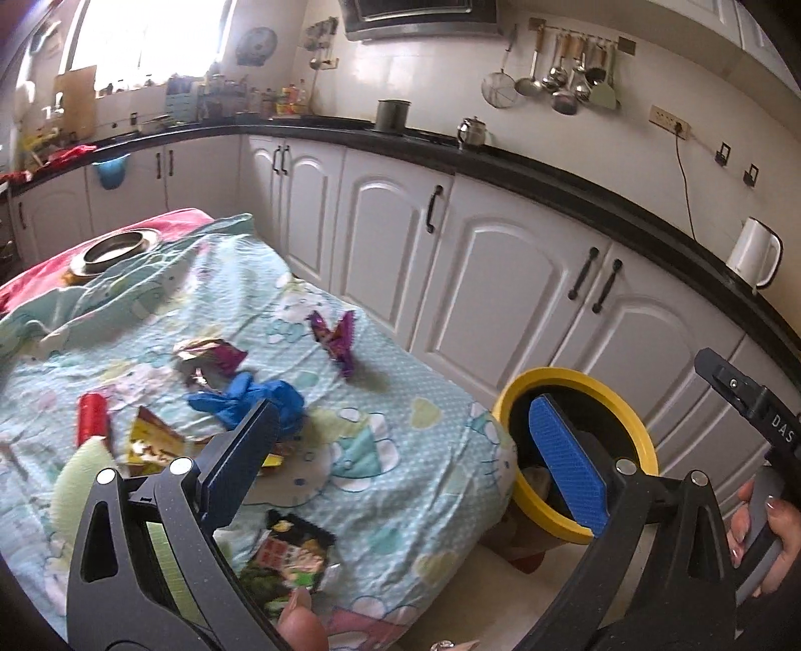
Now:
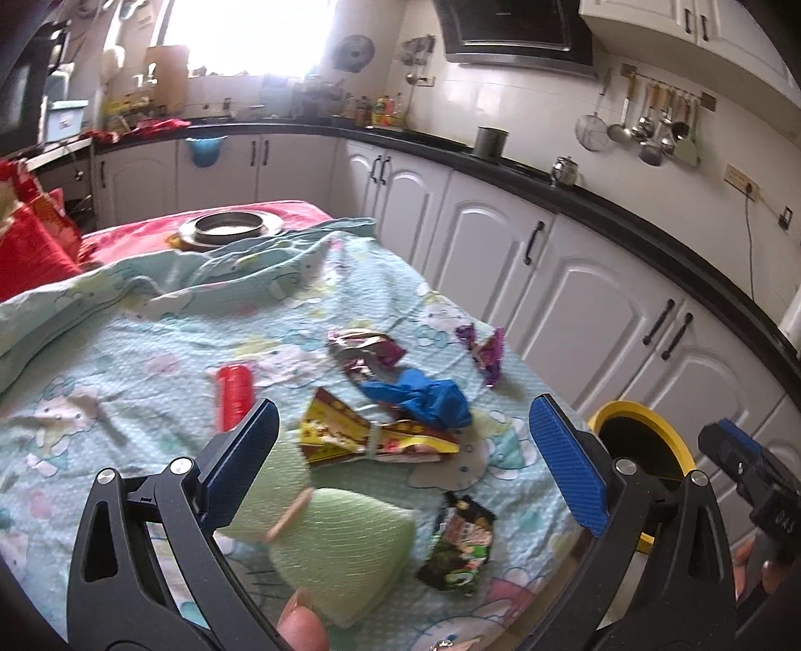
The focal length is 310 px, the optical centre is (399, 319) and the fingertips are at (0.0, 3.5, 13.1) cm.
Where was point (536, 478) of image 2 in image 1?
[393, 488]
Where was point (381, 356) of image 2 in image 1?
[219, 362]
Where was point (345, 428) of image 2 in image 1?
[169, 446]
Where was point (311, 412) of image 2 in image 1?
[136, 432]
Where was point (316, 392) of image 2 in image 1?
[138, 411]
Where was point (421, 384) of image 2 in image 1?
[239, 391]
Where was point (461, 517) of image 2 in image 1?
[280, 540]
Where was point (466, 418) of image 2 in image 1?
[291, 424]
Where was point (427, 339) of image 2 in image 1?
[278, 335]
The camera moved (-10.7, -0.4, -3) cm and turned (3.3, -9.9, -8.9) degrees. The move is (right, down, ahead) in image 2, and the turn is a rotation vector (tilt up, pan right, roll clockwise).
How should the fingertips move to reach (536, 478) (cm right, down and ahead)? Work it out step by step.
Match in image 1: (393, 488)
Lens distortion: too large to triangulate
Depth ≈ 22.1 cm
Right of the camera ≈ 11.7 cm
Down from the camera ≈ 13.7 cm
From the fingertips = (right, down, depth) - fingertips = (11.7, 13.7, 22.1) - (0.0, 3.5, 13.1) = (11.7, 10.2, 9.0) cm
Would closing now pinch that exact spot? no
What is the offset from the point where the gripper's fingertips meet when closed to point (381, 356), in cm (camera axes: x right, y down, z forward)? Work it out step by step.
Match in image 1: (219, 362)
Lens distortion: too large to triangulate
Depth ≈ 29.8 cm
Right of the camera = (x - centre x) * depth / focal length = (381 - 399) * 29.8 / 310 = -1.7 cm
Down from the camera = (y - centre y) * depth / focal length = (356 - 319) * 29.8 / 310 = 3.6 cm
From the fingertips = (right, down, depth) - fingertips = (-1.7, 3.6, 29.8) - (0.0, 3.5, 13.1) = (-1.7, 0.1, 16.7) cm
Would closing now pinch that exact spot? no
